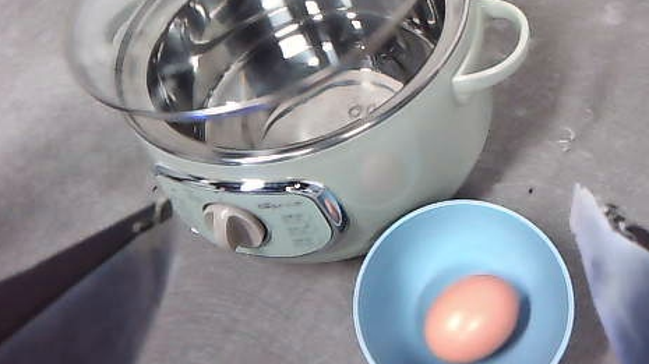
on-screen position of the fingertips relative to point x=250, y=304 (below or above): above
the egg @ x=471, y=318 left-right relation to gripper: right
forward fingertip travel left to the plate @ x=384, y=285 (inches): 8
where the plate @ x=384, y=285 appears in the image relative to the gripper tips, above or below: below
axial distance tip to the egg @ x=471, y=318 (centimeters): 17
